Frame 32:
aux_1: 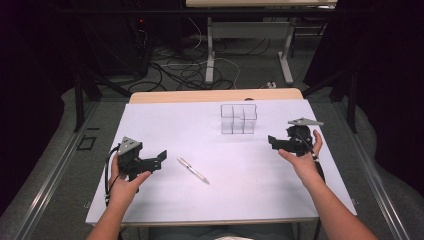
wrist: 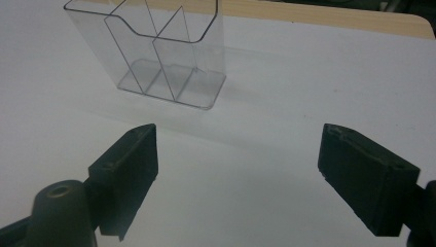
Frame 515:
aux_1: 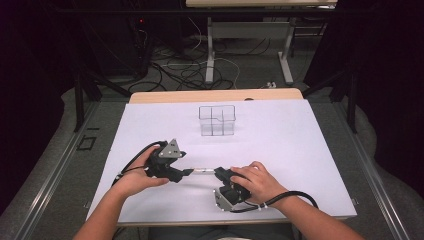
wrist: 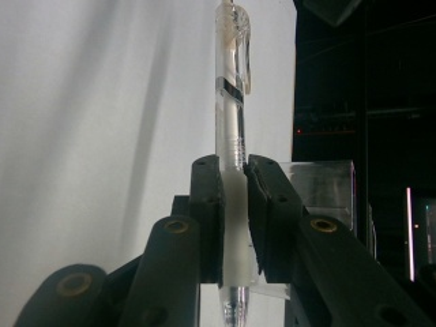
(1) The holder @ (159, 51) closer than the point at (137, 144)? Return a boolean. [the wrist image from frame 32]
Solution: False
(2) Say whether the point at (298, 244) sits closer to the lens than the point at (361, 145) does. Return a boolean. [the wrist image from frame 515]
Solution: True
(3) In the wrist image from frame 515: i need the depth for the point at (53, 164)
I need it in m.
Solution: Around 0.122 meters
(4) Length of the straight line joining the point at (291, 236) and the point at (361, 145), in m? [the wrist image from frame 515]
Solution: Around 1.344 meters
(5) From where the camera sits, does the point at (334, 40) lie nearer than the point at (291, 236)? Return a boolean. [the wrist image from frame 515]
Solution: False
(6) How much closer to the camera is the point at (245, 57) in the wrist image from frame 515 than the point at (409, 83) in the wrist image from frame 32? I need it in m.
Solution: 0.120 meters
